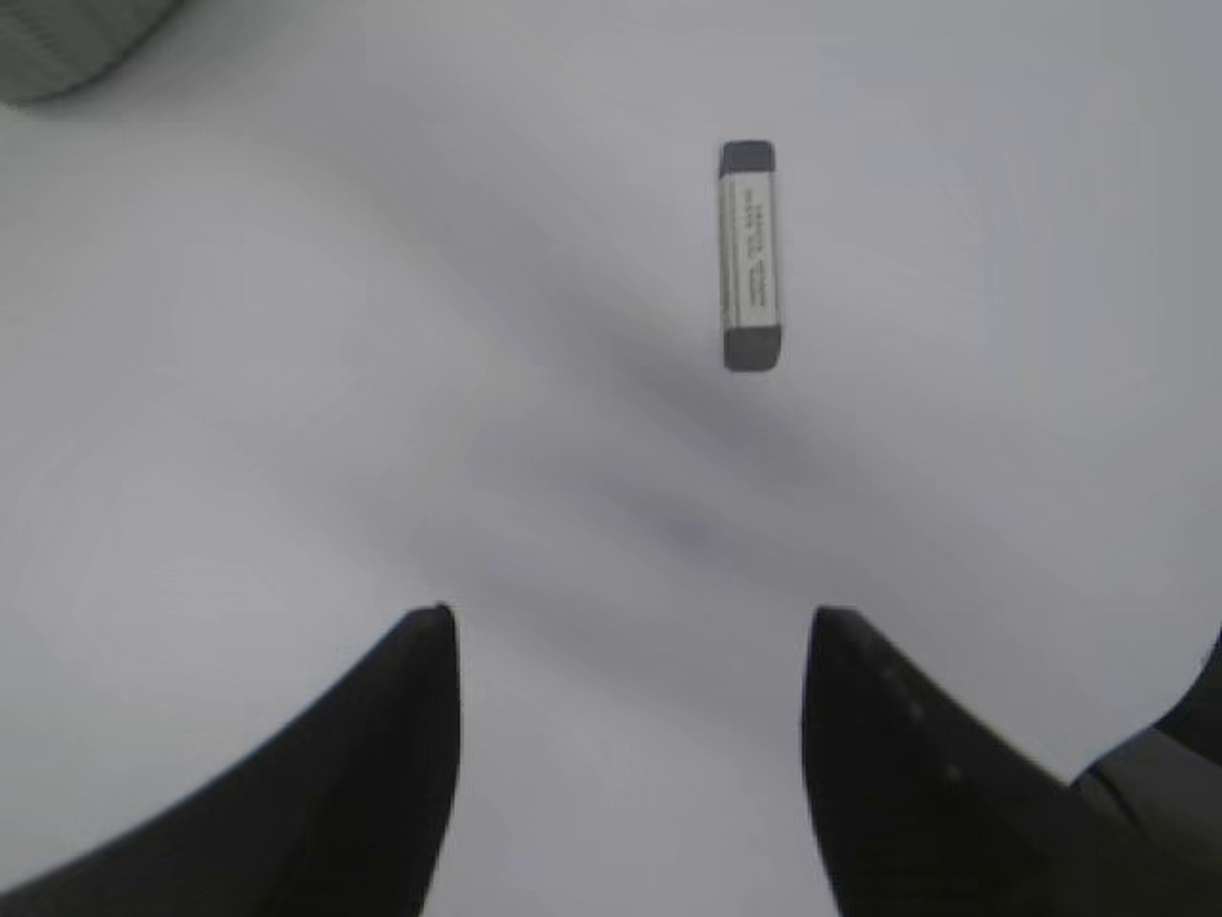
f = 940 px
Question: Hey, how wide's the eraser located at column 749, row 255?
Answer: That'd be about 1.6 cm.

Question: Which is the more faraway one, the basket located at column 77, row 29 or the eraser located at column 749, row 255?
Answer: The eraser, it's more distant.

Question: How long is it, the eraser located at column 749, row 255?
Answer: That's around 6.8 cm.

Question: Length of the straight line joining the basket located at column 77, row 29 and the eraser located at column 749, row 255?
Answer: My estimate is 18.0 cm.

